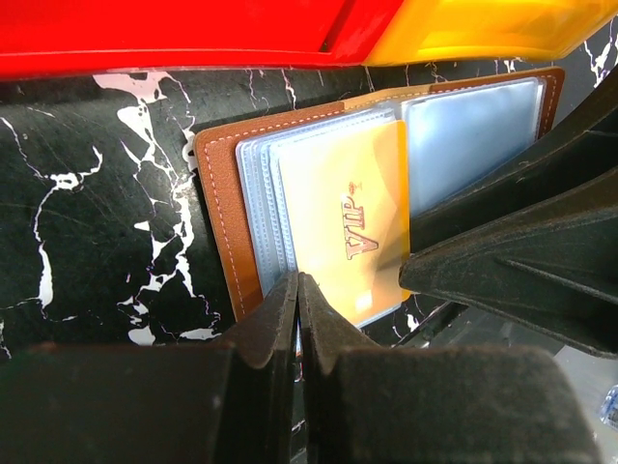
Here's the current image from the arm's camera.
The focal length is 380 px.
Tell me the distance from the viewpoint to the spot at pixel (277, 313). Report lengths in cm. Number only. 9.7
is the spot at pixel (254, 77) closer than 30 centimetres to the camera Yes
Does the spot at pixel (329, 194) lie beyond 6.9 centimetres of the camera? Yes
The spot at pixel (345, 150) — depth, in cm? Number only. 13.7
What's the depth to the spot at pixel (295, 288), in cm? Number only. 12.2
